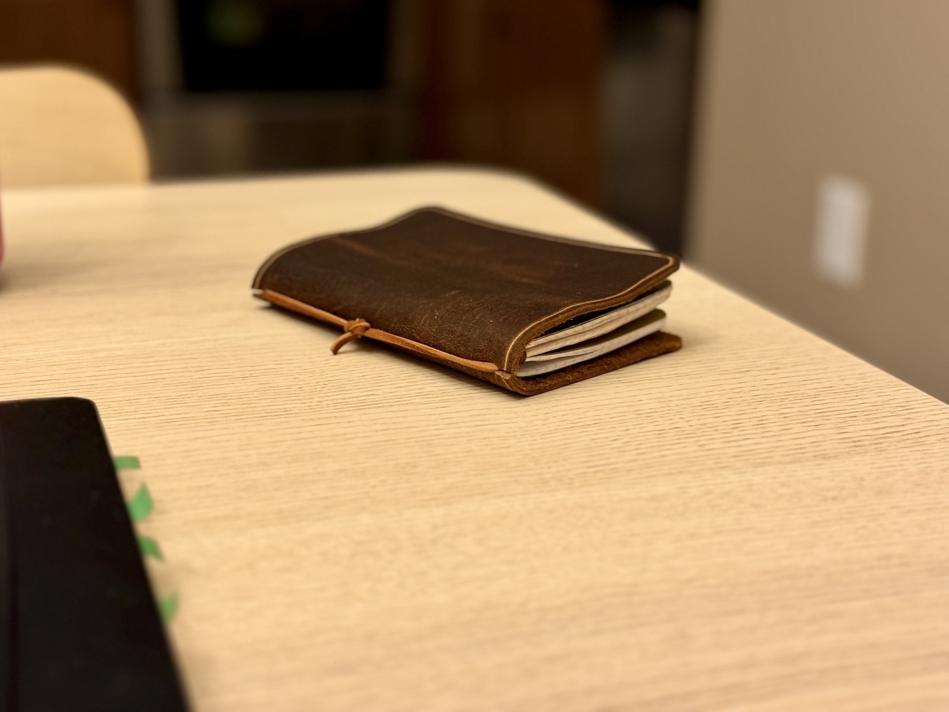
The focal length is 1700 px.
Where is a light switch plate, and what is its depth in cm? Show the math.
Location: (841, 231)
Endpoints: (840, 287), (842, 176)
Apparent size = sqrt((842 - 840)^2 + (287 - 176)^2) = 111 px
Physical size ≈ 10.9 cm
Depth = focal length * physical size / apparent size = 1700 * 10.9 / 111 = 166.9 cm
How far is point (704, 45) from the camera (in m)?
1.964
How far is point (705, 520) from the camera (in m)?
0.725
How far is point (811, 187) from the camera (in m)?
1.730
